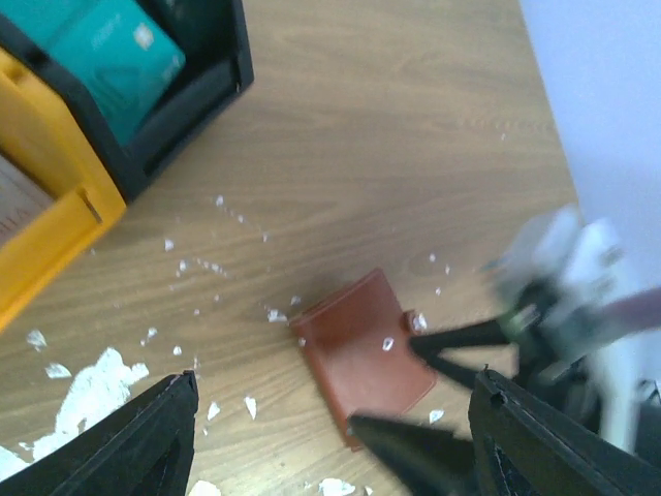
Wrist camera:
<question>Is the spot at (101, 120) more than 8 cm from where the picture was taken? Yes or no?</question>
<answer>Yes.</answer>
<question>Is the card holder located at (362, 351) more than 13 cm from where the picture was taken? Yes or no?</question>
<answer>Yes.</answer>
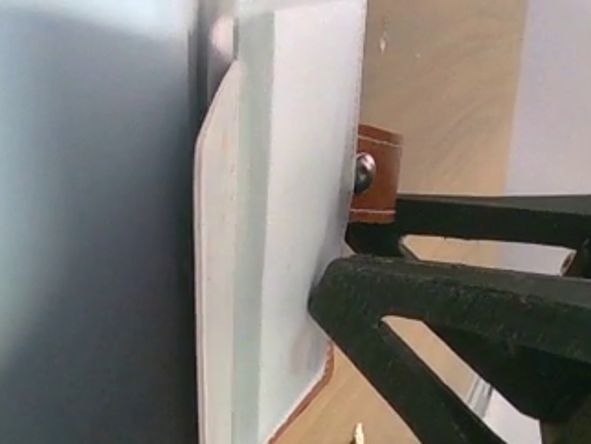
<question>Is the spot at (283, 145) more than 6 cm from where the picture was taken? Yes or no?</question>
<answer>Yes.</answer>
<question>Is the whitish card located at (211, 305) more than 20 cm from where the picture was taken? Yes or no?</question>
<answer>No.</answer>
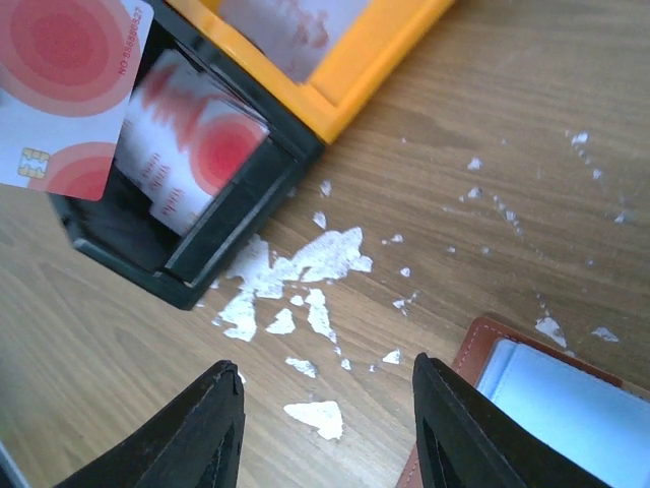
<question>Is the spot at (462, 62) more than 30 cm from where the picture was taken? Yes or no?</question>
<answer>No.</answer>
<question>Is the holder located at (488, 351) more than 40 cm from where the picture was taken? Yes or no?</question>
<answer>No.</answer>
